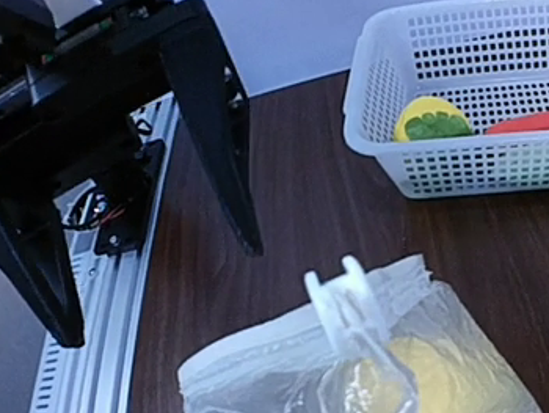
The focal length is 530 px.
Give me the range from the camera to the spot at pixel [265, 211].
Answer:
Around 588 millimeters.
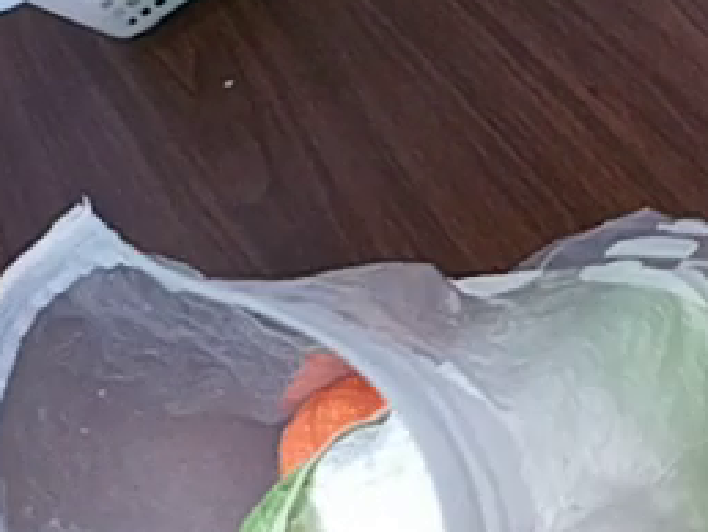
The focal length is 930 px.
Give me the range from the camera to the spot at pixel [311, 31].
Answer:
Around 480 millimeters.
